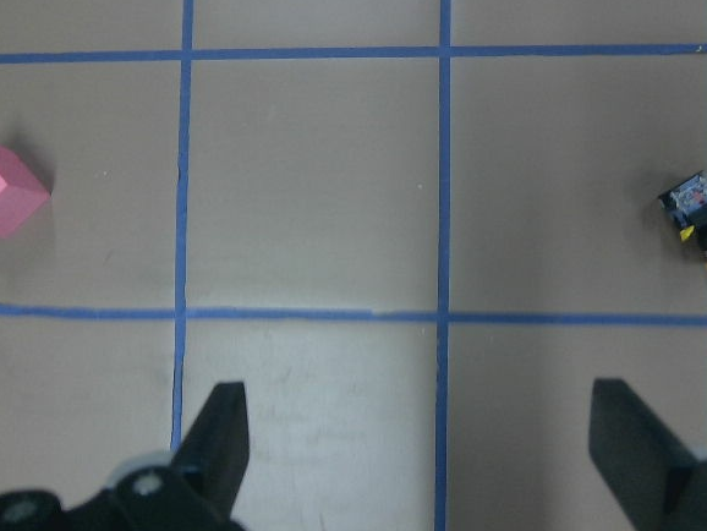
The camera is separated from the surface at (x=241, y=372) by 53 cm.
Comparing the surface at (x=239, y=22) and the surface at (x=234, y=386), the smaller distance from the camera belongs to the surface at (x=234, y=386).
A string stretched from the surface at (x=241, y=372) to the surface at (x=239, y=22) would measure 32 cm.
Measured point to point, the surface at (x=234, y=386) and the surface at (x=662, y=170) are 47 cm apart.
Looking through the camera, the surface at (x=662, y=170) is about 49 cm away.
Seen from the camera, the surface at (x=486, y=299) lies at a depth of 50 cm.
